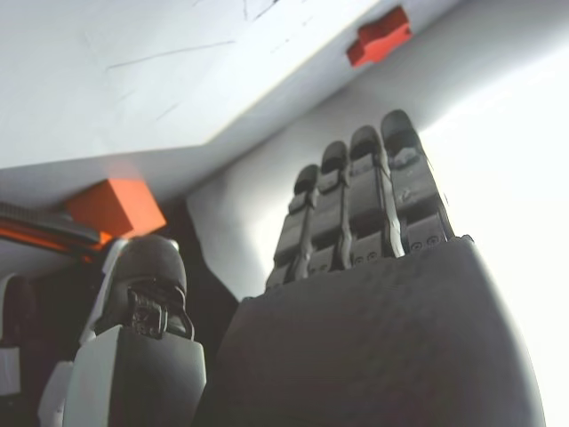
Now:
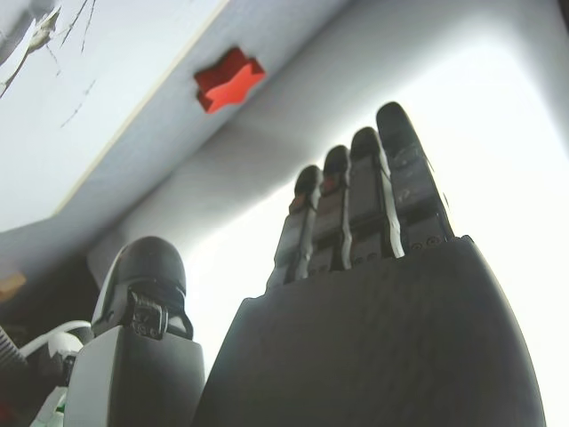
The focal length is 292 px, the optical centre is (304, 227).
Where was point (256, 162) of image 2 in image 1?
[367, 124]
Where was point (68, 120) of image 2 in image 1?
[274, 50]
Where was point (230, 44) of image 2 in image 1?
[397, 3]
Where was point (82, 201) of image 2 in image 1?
[224, 137]
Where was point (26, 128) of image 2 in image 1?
[252, 50]
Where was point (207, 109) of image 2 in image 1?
[353, 63]
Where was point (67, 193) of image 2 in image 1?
[223, 125]
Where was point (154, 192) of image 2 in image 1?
[262, 146]
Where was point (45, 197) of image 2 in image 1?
[212, 123]
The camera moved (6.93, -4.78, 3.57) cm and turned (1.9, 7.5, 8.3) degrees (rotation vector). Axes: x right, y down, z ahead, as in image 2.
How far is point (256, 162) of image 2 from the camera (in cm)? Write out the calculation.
In image 1: (367, 124)
Lens distortion: small
Corrected for the turn = (367, 124) rotated by (-1.9, -7.5, -8.3) degrees = (313, 131)
Disparity in x = 313 − 256 = 57 px
Pixels from centre = 313 − 304 = 9 px
Depth = (focal length × move right − pixels from centre × move ahead) / disparity = (292 × 6.93 − 9 × 3.57) / 57 = (2023.56 − 32.13) / 57 = 1991.43 / 57 = 34.9 cm
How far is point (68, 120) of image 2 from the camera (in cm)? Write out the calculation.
In image 1: (274, 50)
Lens distortion: small
Corrected for the turn = (274, 50) rotated by (-1.9, -7.5, -8.3) degrees = (211, 67)
Disparity in x = 211 − 68 = 143 px
Pixels from centre = 211 − 304 = -93 px
Depth = (focal length × move right − pixels from centre × move ahead) / disparity = (292 × 6.93 − (-93) × 3.57) / 143 = (2023.56 − (-332.01)) / 143 = 2355.57 / 143 = 16.5 cm
